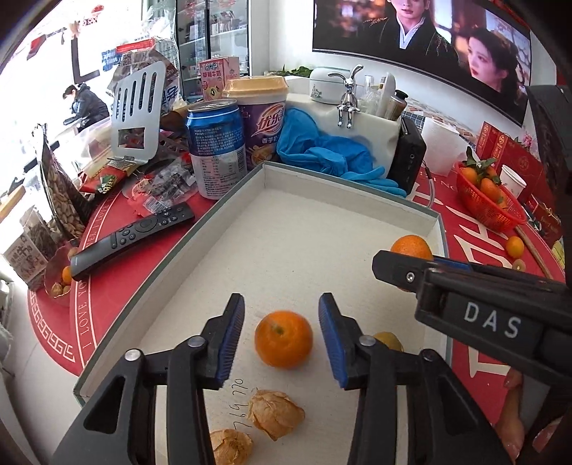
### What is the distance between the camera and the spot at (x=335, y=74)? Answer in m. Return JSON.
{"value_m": 0.19}

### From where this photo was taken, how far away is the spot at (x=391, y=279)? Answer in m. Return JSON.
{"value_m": 0.11}

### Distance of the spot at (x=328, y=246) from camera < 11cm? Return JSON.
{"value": false}

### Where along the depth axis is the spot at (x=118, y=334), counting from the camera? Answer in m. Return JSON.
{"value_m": 0.11}

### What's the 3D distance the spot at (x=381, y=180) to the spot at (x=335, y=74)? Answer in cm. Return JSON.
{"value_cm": 14}

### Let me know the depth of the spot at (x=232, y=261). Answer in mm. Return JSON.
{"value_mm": 186}

